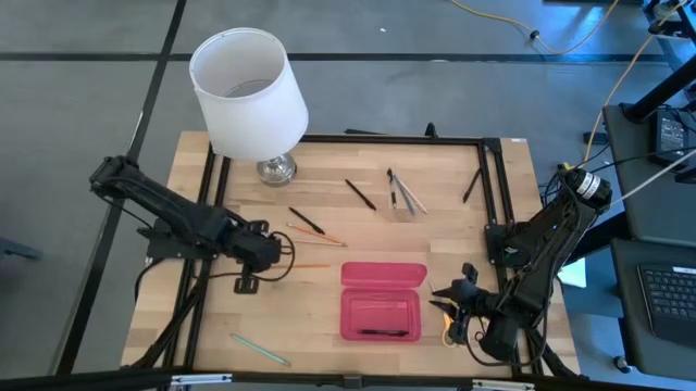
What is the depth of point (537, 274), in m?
0.66
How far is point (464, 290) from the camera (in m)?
0.74
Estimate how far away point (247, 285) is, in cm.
78.3
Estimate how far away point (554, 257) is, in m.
0.66
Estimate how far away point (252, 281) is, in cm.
78.6
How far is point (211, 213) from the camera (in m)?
0.68
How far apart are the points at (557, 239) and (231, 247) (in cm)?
63.4
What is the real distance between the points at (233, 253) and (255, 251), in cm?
9.8
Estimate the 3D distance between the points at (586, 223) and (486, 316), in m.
0.28
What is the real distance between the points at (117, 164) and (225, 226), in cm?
26.5
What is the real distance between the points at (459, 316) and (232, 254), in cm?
52.3
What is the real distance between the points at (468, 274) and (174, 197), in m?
0.66
